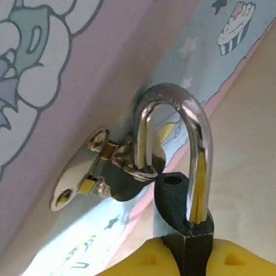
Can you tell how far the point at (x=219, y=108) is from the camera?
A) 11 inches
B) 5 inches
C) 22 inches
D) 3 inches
B) 5 inches
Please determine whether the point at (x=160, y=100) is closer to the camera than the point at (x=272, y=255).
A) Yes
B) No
A) Yes
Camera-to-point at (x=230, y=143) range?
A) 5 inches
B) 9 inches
A) 5 inches
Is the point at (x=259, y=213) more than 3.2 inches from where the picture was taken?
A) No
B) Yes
B) Yes
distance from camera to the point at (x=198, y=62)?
4 inches
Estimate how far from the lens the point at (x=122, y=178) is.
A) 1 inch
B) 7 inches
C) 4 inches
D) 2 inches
C) 4 inches
